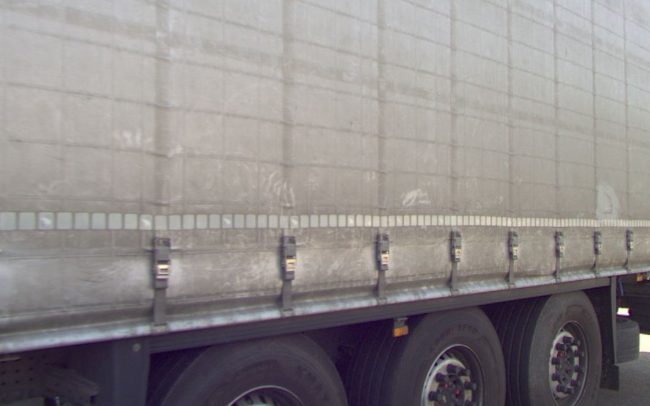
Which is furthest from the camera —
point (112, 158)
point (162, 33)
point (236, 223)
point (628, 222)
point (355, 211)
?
point (628, 222)

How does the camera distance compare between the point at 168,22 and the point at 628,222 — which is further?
the point at 628,222

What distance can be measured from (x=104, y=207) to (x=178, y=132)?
0.38 meters

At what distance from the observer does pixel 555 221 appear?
386 cm

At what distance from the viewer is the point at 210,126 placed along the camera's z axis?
2223 millimetres

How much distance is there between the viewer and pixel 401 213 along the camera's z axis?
2.74 meters

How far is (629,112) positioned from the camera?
4711mm

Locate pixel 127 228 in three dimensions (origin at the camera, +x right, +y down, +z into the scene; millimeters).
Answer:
(-667, 82, 2012)

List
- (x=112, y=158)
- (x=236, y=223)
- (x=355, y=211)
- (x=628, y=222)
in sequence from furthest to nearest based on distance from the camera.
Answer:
1. (x=628, y=222)
2. (x=355, y=211)
3. (x=236, y=223)
4. (x=112, y=158)

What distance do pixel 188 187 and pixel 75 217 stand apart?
0.40 meters

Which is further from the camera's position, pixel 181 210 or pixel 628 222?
pixel 628 222

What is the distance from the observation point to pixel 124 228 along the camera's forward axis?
200 cm

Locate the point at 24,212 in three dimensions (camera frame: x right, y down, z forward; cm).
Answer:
(-86, 3, 168)

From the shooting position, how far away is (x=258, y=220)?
2.28 m

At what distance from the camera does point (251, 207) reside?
7.13 ft

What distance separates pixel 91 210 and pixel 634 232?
13.4 ft

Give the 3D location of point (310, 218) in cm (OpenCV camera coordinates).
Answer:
(-6, 6, 242)

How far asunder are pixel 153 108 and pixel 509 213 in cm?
215

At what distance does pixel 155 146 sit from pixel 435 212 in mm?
1457

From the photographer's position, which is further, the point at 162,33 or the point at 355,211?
the point at 355,211

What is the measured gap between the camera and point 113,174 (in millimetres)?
1912

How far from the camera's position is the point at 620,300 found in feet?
18.9

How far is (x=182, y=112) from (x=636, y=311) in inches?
203
